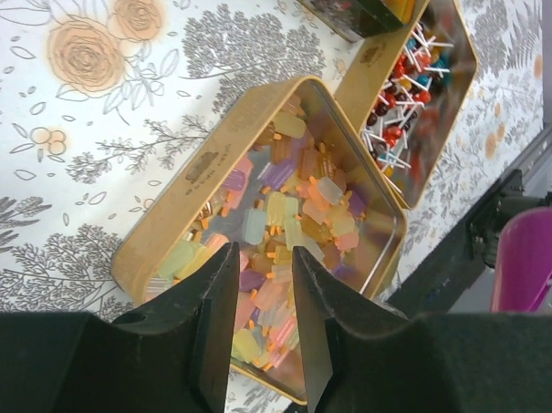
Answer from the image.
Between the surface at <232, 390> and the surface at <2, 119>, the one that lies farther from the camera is the surface at <232, 390>.
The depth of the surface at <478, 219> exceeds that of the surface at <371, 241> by 0.21 metres.
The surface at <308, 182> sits 0.30 metres from the camera.
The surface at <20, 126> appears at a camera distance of 0.18 metres.
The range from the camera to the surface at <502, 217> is 0.57 metres.
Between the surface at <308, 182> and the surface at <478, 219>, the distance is 0.38 metres.
